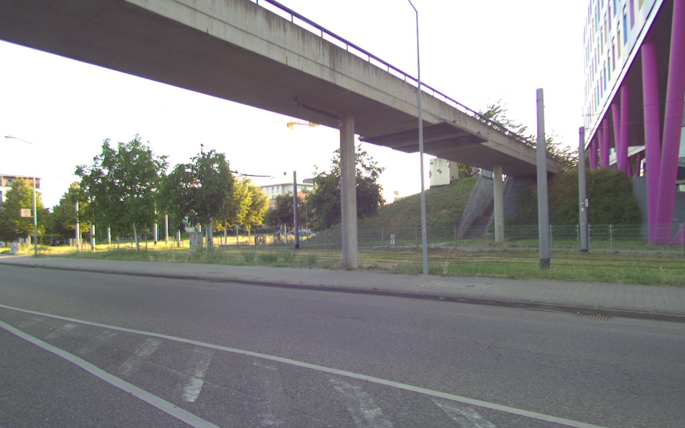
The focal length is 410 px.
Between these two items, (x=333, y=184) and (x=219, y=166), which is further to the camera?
(x=333, y=184)

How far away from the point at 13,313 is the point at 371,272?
974 cm

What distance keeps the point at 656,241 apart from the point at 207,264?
79.9ft

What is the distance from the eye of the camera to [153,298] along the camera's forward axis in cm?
978

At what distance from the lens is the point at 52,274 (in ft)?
56.1

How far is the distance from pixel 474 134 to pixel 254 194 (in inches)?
1661

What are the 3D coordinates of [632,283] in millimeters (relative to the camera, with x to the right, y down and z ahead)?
(6930, 1632, 10216)

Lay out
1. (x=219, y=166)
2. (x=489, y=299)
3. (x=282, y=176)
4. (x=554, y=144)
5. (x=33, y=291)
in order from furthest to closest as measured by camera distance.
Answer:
(x=554, y=144), (x=282, y=176), (x=219, y=166), (x=33, y=291), (x=489, y=299)

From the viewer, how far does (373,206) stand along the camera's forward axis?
106 ft

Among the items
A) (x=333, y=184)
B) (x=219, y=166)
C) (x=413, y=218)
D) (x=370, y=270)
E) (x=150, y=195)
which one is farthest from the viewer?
(x=413, y=218)

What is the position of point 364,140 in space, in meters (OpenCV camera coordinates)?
(1.09, -3.60, 21.14)

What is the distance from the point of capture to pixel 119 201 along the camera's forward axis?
28.2m

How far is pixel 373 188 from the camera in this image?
3139cm

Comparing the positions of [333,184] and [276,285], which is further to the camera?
[333,184]

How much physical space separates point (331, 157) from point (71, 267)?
2111cm

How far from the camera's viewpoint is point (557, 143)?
210 ft

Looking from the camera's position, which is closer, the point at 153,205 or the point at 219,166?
the point at 219,166

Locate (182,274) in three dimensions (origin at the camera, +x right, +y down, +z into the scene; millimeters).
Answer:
(-6053, 2226, 15342)

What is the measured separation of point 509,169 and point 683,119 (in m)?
13.4

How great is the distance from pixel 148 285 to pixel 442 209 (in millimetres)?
32976

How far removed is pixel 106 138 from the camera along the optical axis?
87.0 feet

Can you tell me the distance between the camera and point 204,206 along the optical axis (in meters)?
21.7

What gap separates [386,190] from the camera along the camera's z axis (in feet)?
105
